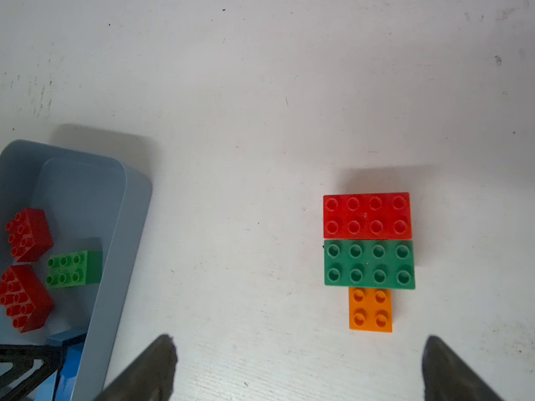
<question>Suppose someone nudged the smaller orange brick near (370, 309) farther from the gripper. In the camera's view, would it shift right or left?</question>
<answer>right</answer>
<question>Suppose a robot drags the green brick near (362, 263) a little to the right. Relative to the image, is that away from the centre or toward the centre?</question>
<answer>away from the centre</answer>
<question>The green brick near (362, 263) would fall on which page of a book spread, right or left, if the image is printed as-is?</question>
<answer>right</answer>
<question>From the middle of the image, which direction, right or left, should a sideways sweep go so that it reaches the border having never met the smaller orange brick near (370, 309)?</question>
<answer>left</answer>
